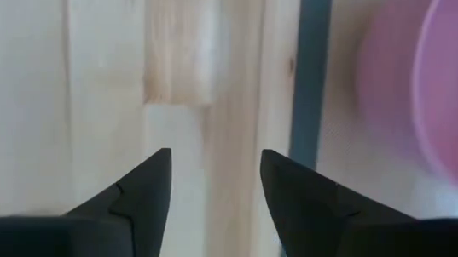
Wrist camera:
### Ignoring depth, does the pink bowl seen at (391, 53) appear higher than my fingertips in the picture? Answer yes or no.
yes

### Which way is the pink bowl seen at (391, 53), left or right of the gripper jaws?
right

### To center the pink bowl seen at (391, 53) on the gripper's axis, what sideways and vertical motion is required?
8.9 cm right / 3.6 cm up

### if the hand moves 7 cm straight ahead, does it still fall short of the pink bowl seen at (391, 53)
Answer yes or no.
no

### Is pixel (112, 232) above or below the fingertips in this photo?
below

